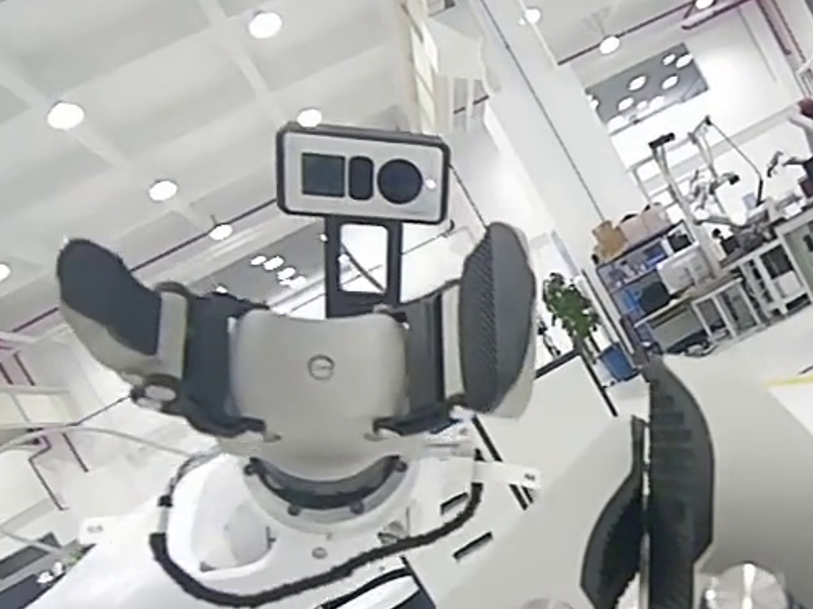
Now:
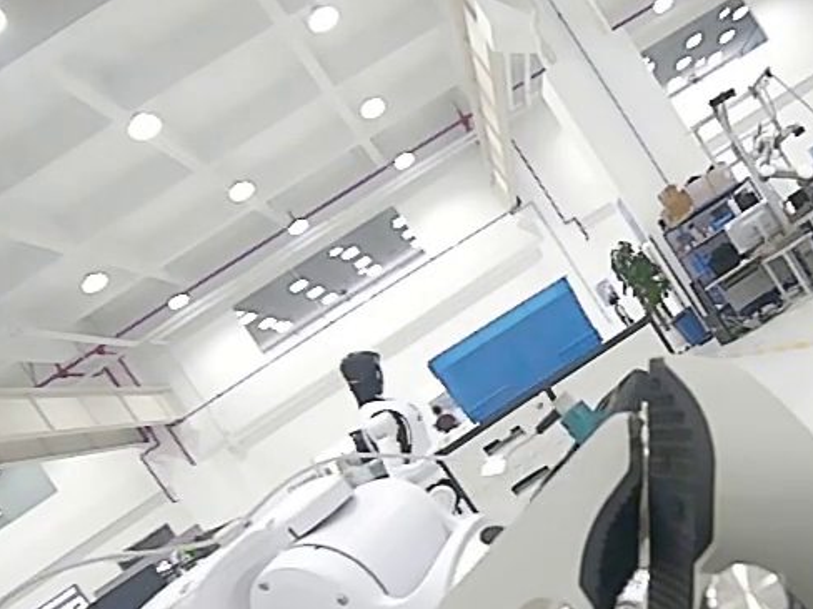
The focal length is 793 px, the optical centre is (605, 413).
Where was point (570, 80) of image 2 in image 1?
[513, 110]
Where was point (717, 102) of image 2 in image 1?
[656, 144]
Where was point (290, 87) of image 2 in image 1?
[224, 90]
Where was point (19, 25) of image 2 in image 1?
out of view
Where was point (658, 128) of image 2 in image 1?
[597, 165]
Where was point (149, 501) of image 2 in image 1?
[33, 508]
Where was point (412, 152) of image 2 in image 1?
hidden
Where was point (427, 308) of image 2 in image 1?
hidden
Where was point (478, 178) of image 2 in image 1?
hidden
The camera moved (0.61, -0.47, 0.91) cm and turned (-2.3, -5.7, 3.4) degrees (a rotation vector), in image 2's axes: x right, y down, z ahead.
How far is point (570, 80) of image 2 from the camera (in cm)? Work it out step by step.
Same point in image 1: (513, 110)
Lens distortion: small
Without the rotation = (513, 110) rotated by (2.3, 5.7, -3.4) degrees = (573, 79)
Shift in x = 573 − 570 = 3 px, too small to triangulate
Depth by eye ≈ 554.8 cm
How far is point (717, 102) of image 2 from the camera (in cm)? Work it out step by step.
Same point in image 1: (656, 144)
Lens distortion: small
Without the rotation = (656, 144) rotated by (2.3, 5.7, -3.4) degrees = (720, 100)
Shift in x = 720 − 717 = 3 px, too small to triangulate
Depth by eye ≈ 653.3 cm
